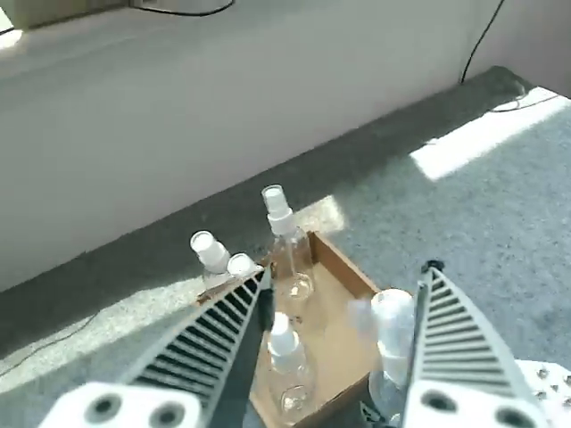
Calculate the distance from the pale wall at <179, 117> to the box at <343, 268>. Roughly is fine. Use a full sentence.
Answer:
The vector from the pale wall at <179, 117> to the box at <343, 268> has a length of 0.26 meters.
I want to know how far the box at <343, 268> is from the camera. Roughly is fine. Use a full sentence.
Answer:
The box at <343, 268> sits 0.42 meters from the camera.
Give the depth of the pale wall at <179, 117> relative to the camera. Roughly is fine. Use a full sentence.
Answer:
Looking through the camera, the pale wall at <179, 117> is about 0.47 meters away.
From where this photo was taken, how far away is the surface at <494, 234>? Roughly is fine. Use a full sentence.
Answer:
Along the camera's viewing axis, the surface at <494, 234> is 0.46 meters out.
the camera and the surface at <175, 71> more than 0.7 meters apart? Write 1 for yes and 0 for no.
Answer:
0
